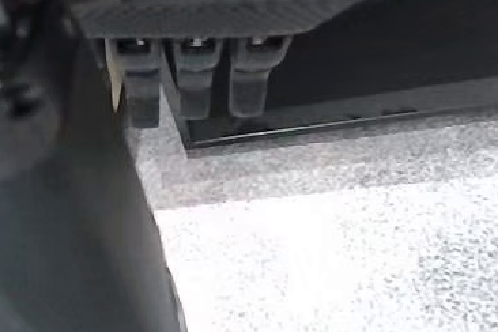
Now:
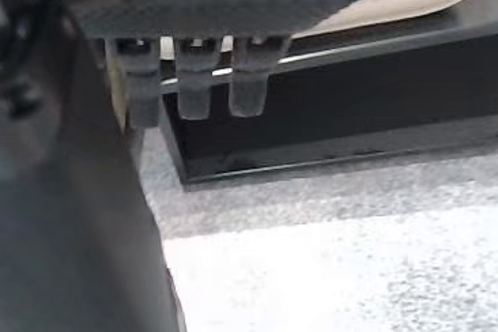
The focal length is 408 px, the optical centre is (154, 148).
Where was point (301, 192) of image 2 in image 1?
[319, 158]
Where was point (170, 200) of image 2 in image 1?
[173, 167]
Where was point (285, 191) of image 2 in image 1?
[300, 156]
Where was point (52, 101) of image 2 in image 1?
on the gripper
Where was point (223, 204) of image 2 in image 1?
[232, 171]
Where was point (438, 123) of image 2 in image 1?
[481, 77]
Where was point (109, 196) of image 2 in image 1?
on the gripper
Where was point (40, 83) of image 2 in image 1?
on the gripper
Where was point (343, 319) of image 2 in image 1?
[366, 296]
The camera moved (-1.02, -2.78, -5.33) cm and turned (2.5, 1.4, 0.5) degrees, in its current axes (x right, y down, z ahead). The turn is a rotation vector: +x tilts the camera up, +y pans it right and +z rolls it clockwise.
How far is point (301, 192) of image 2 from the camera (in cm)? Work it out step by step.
Same point in image 1: (319, 158)
Lens distortion: small
Without the rotation = (319, 158) rotated by (-2.5, -1.4, -0.5) degrees = (308, 174)
Shift in y = 174 - 192 = -18 px
Pixels from centre = 174 - 148 = 26 px
Depth = (focal length * move down - pixels from centre * move ahead) / shift = (408 * (-2.78) - 26 * (-5.33)) / (-18) = (-1134.24 - (-138.58)) / (-18) = -995.66 / (-18) = 55.3 cm
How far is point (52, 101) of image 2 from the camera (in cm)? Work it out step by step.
Same point in image 1: it moves with the camera, so can't triangulate
Depth by eye: about 5.2 cm
